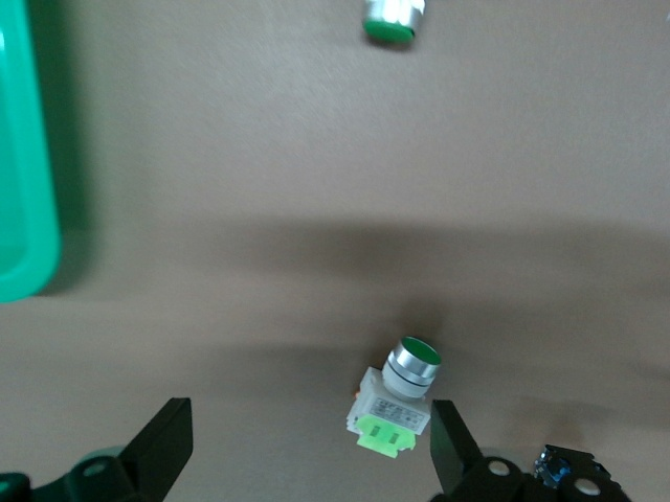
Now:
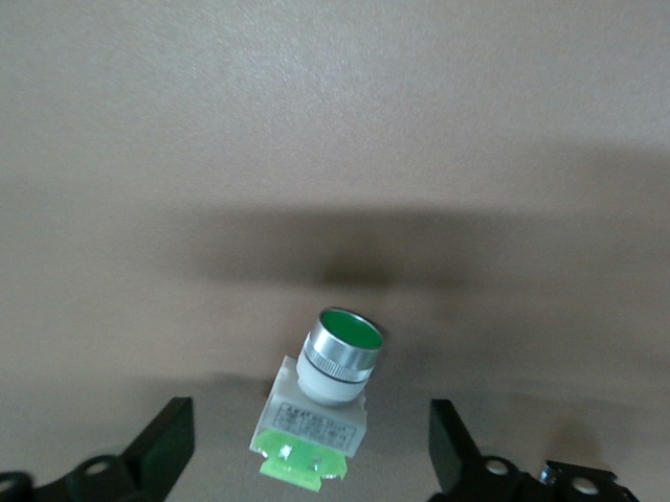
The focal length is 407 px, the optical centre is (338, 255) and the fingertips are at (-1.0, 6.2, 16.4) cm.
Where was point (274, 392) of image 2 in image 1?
[370, 390]
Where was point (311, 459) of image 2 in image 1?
[392, 436]
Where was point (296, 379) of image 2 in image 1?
[382, 381]
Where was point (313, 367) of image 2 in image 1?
[396, 374]
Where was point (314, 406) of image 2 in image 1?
[397, 400]
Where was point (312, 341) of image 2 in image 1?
[395, 356]
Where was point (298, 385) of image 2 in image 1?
[384, 386]
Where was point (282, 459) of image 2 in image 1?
[372, 435]
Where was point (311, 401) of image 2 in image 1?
[394, 396]
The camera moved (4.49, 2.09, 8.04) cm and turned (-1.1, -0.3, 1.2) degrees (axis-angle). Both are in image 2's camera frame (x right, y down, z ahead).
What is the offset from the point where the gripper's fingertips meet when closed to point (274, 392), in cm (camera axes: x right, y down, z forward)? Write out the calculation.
In image 1: (370, 390)
Lens distortion: small
With the camera's turn undone = (370, 390) rotated by (1.1, 0.3, -1.2) degrees = (375, 381)
Disparity in x = 375 − 274 = 101 px
Pixels from centre = 375 − 338 = 37 px
Depth = (focal length × move right − pixels from centre × move ahead) ÷ disparity = (407 × 4.49 − 37 × 8.04) ÷ 101 = (1827.43 − 297.48) ÷ 101 = 1529.95 ÷ 101 = 15.1 cm
Right of the camera = (x − centre x) × depth ÷ focal length = (274 − 338) × 15.1 ÷ 407 = -2.4 cm
Down from the camera = (y − centre y) × depth ÷ focal length = (392 − 255) × 15.1 ÷ 407 = 5.1 cm
Offset = (right, down, depth) − fingertips = (-2.4, 5.1, 15.1) − (-1.0, 6.2, 16.4) = (-1.4, -1.1, -1.3) cm
If I closed now, would that point be between the fingertips? maybe
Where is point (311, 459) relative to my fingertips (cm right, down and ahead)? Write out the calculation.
In image 1: (392, 436)
Lens distortion: small
With the camera's turn undone = (392, 436) rotated by (1.1, 0.3, -1.2) degrees = (397, 426)
Disparity in x = 397 − 311 = 86 px
Pixels from centre = 397 − 338 = 59 px
Depth = (focal length × move right − pixels from centre × move ahead) ÷ disparity = (407 × 4.49 − 59 × 8.04) ÷ 86 = (1827.43 − 474.36) ÷ 86 = 1353.07 ÷ 86 = 15.7 cm
Right of the camera = (x − centre x) × depth ÷ focal length = (311 − 338) × 15.7 ÷ 407 = -1.0 cm
Down from the camera = (y − centre y) × depth ÷ focal length = (459 − 255) × 15.7 ÷ 407 = 7.9 cm
Offset = (right, down, depth) − fingertips = (-1.0, 7.9, 15.7) − (-1.0, 6.2, 16.4) = (0.0, 1.7, -0.7) cm
If I closed now, would that point be between the fingertips? maybe
